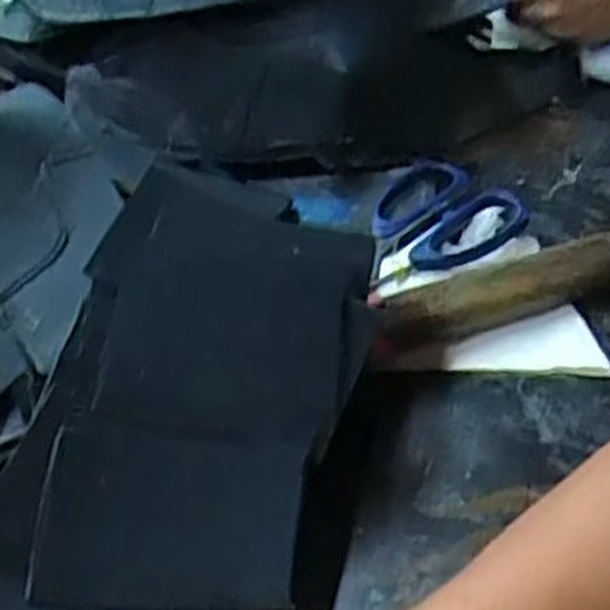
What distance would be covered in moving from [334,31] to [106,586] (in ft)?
1.204

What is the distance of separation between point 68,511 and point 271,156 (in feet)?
0.961

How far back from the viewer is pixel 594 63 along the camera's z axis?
682 mm

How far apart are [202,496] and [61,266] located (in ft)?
0.531

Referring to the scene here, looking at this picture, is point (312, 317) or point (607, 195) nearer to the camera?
point (312, 317)

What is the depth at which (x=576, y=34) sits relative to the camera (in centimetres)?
67.3

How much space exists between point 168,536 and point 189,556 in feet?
0.040

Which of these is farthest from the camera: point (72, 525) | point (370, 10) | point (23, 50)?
point (23, 50)

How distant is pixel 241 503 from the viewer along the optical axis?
1.291 feet

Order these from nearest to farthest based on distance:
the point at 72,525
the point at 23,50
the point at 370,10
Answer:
the point at 72,525 → the point at 370,10 → the point at 23,50

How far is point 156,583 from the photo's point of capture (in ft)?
1.225

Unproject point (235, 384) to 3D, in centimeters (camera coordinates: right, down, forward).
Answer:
(-3.2, 3.6, 42.0)

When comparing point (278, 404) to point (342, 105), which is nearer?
point (278, 404)

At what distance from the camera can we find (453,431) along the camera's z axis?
0.456 m

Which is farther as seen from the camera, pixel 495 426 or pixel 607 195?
pixel 607 195

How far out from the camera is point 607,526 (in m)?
0.312

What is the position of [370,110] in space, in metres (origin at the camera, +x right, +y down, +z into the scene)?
(0.045, -0.133, 0.625)

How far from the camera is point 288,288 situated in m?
0.430

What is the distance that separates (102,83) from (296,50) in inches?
5.16

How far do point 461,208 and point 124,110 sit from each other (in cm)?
23.5

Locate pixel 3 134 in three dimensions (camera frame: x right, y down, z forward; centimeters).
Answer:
(-15.9, -9.0, 48.4)

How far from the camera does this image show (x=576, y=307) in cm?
49.2

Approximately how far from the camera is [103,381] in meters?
0.413
